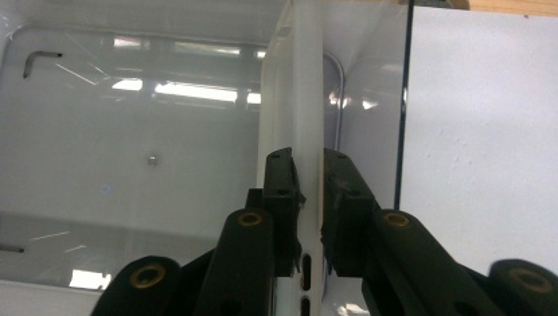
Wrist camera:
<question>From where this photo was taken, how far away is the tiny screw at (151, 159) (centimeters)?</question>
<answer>18.1 cm</answer>
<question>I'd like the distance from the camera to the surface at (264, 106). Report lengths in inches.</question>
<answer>7.2 in</answer>
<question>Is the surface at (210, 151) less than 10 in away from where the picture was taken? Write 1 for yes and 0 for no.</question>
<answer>1</answer>
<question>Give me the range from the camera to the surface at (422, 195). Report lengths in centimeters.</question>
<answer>17.8 cm</answer>
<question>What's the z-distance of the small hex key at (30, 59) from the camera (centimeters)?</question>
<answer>18.7 cm</answer>
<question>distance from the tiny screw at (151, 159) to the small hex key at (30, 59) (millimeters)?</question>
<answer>105 mm</answer>
